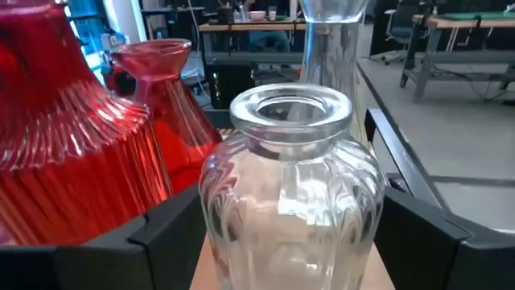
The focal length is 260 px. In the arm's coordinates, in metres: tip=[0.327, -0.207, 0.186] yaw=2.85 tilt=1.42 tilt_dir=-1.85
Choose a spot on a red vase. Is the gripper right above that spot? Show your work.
Red vase: pixel (153, 60)
Where the gripper would land: (288, 189)
Offset right in the picture ~ -0.067 m
Offset up in the picture ~ 0.058 m
Picture right, in the arm's axes = (cos(yaw), sin(yaw)) = (cos(2.85), sin(2.85)) = (-0.958, 0.287)
Picture up, in the arm's axes = (-sin(yaw), cos(yaw)) = (-0.287, -0.958)
Move = offset right * picture right + offset up * picture up = -0.067 * (-0.958, 0.287) + 0.058 * (-0.287, -0.958) = (0.048, -0.075) m
New position = tip + move = (0.327, -0.207) + (0.048, -0.075) = (0.375, -0.282) m
Distance to move = sqrt(0.048**2 + (-0.075)**2) = 0.089 m
Lined up (within 0.02 m)? 0.089 >= 0.02, so no
